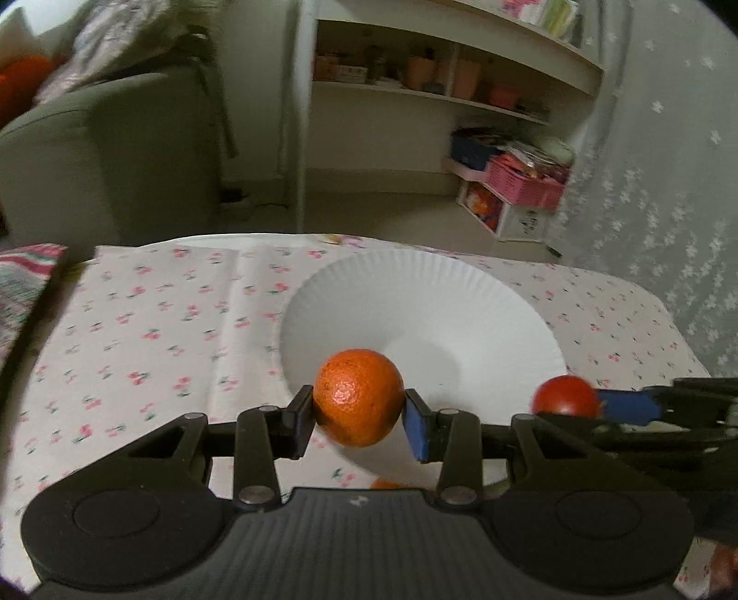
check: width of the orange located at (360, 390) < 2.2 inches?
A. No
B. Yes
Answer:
B. Yes
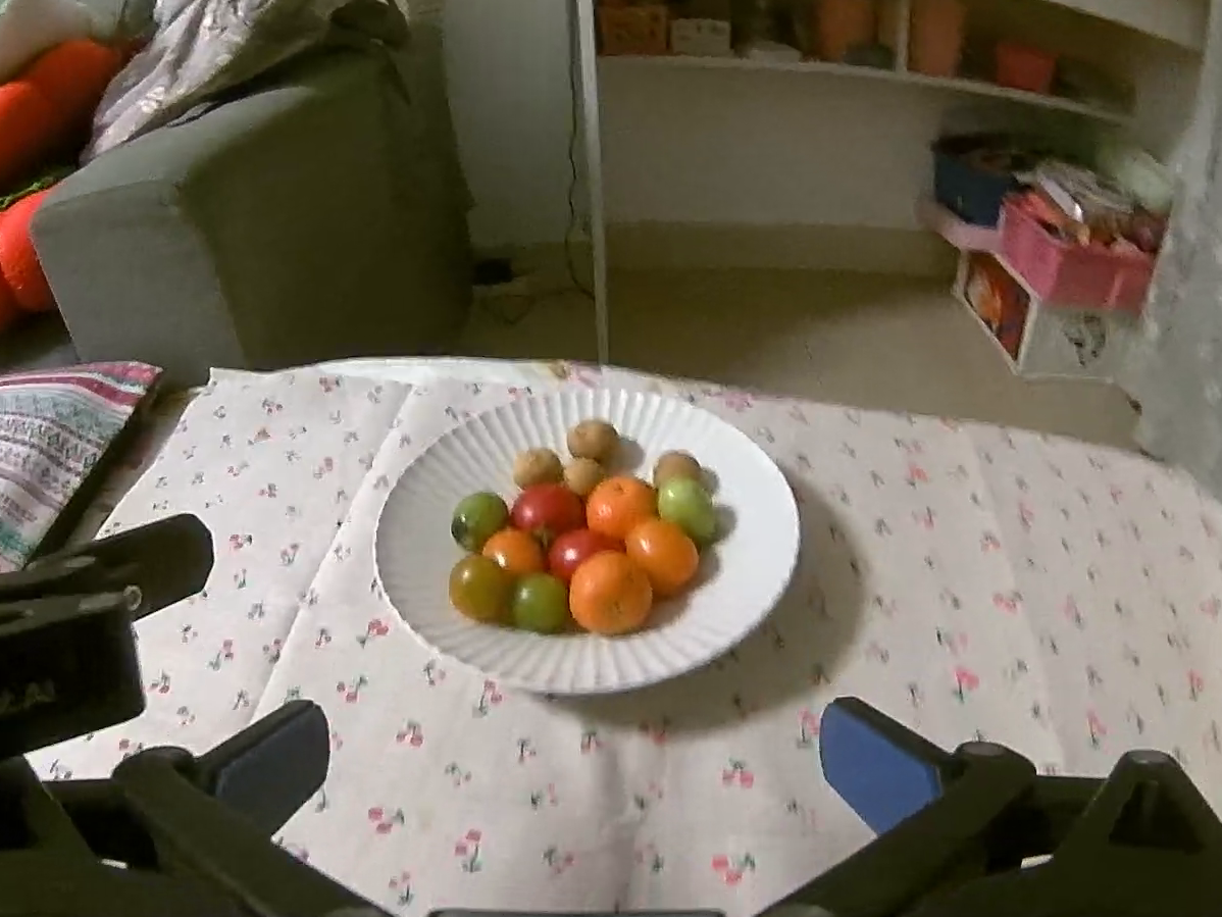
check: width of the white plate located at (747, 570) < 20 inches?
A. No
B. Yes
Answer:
B. Yes
